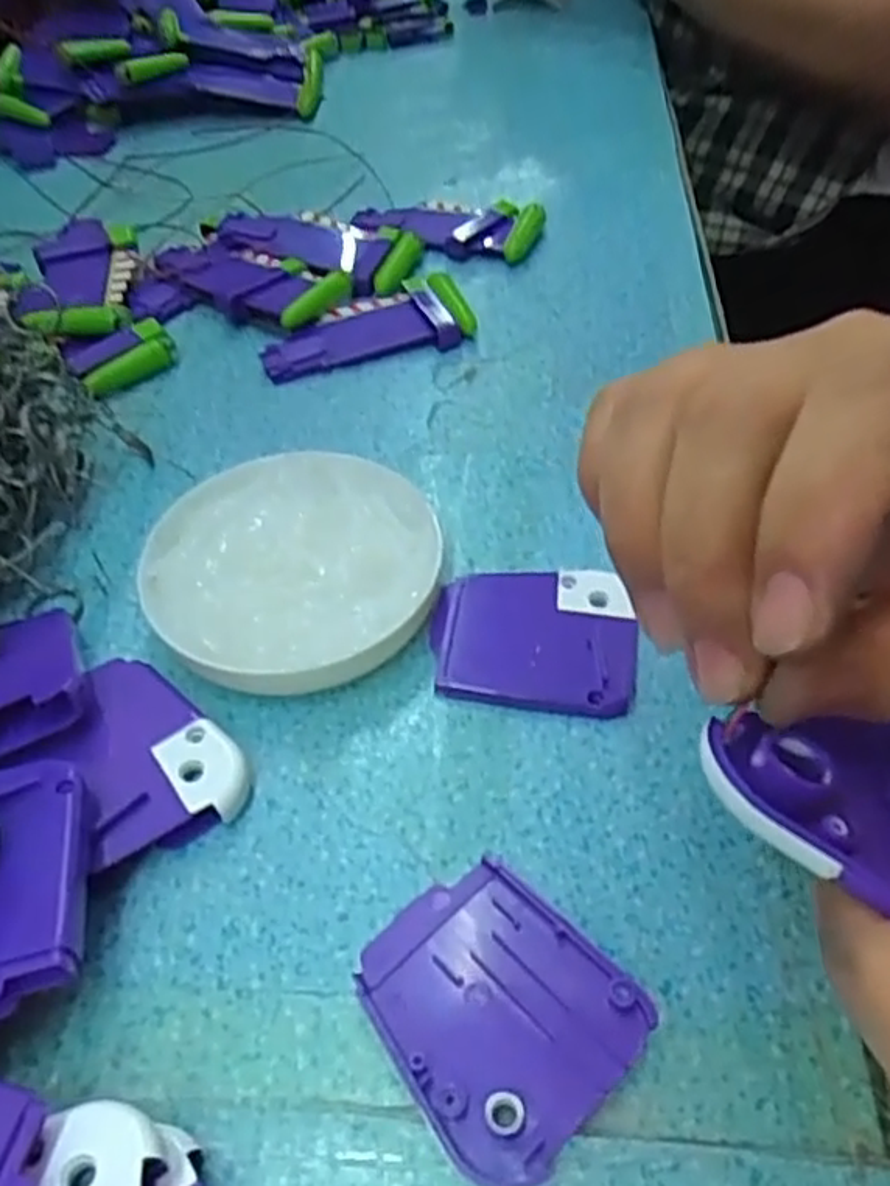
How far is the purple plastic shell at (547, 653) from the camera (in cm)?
27.7
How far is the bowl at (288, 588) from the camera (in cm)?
28.6
